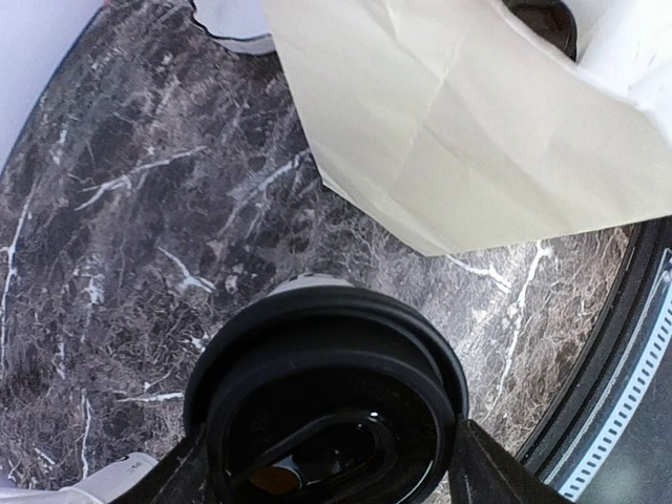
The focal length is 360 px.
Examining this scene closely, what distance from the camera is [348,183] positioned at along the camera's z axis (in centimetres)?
23.0

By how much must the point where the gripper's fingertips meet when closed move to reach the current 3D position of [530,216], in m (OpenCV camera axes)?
(0.063, -0.066, 0.011)

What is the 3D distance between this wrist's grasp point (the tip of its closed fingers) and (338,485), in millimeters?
12

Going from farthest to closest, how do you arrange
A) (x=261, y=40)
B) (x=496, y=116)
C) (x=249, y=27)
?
(x=249, y=27) → (x=261, y=40) → (x=496, y=116)

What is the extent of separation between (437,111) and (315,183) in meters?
0.227

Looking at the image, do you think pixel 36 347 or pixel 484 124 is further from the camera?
pixel 36 347

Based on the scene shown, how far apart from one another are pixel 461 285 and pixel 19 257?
0.502m

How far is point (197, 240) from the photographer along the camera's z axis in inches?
12.56

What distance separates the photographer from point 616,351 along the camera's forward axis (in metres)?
0.288

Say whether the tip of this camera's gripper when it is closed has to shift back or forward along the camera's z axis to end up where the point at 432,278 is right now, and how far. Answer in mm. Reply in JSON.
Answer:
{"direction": "forward", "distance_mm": 213}

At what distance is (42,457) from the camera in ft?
1.063

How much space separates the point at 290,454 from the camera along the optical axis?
86 mm

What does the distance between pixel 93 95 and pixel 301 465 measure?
0.439 metres

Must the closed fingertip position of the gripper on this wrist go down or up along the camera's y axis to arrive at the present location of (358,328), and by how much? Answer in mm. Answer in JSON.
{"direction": "up", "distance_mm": 35}

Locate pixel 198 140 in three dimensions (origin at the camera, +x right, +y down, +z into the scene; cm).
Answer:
(-12.4, -11.0, 32.3)

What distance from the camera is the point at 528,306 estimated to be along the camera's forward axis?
0.298 meters

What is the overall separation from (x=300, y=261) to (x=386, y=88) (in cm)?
22.5

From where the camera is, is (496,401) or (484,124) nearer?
(484,124)

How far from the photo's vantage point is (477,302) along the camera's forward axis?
0.301 meters

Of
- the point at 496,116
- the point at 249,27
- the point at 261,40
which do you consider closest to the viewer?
the point at 496,116

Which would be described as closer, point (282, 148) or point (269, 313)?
point (269, 313)

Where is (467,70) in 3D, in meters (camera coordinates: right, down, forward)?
(0.031, -0.040, 0.069)

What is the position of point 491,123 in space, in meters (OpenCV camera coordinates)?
(0.041, -0.032, 0.079)

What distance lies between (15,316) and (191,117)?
0.338 m

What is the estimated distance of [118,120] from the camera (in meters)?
0.330

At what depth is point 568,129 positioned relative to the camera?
0.061 m

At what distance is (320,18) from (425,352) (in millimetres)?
95
